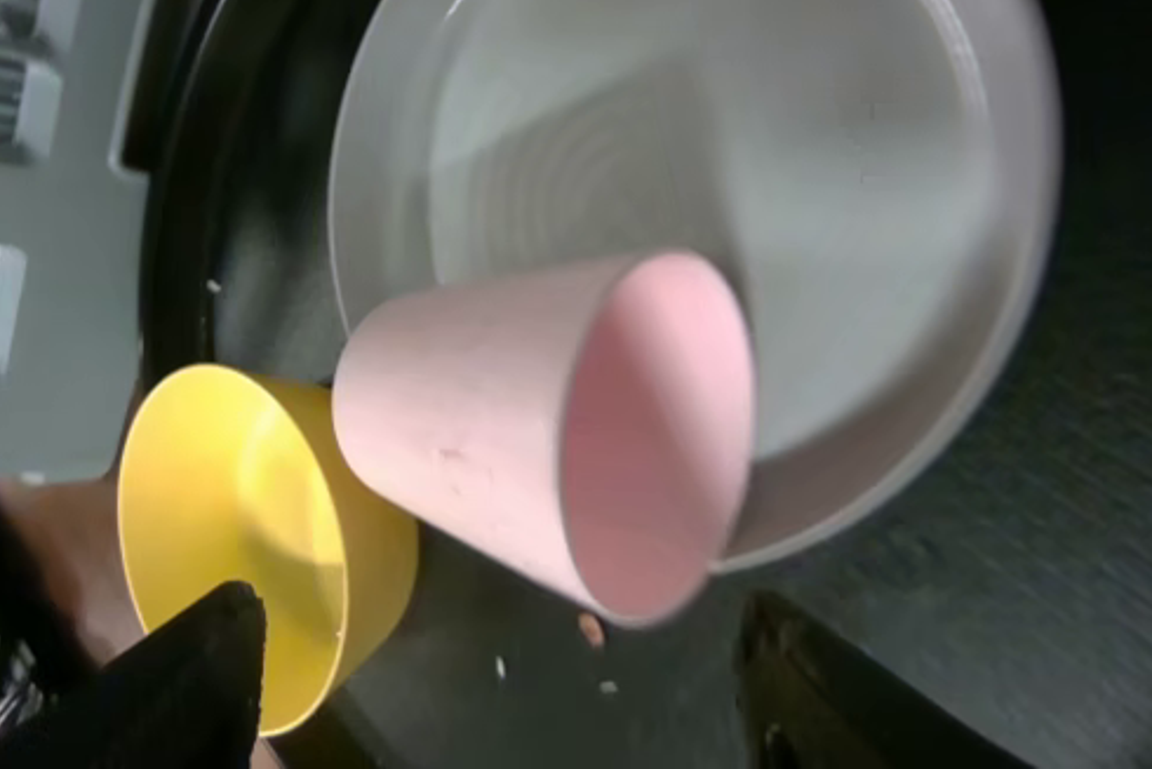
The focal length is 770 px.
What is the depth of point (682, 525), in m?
0.179
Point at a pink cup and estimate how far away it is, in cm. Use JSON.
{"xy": [548, 440], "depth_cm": 13.5}
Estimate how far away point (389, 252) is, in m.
0.246
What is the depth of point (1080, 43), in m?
0.152
